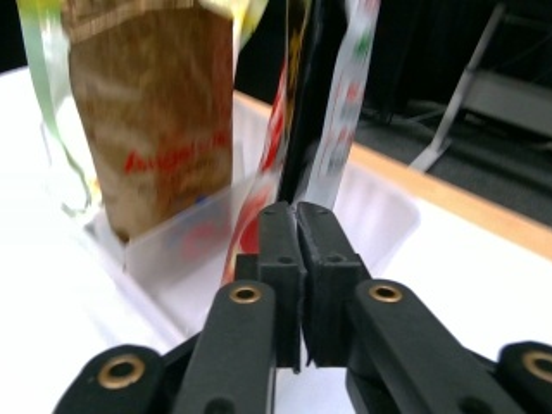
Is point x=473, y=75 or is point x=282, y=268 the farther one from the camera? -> Point x=473, y=75.
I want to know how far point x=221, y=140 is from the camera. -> 23.1cm.
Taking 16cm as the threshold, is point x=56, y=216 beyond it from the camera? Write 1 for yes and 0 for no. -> 1
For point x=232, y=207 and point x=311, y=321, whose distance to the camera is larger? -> Point x=232, y=207.
